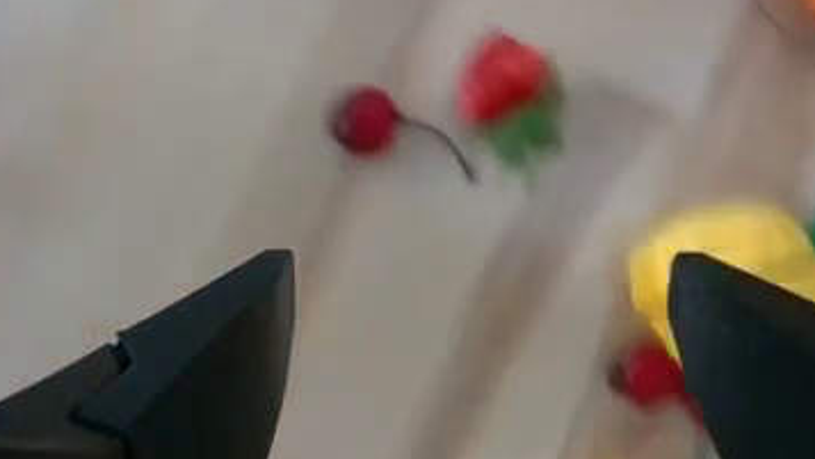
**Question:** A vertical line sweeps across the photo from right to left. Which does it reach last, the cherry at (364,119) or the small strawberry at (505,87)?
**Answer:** the cherry

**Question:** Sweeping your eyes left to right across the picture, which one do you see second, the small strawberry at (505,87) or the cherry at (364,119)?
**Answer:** the small strawberry

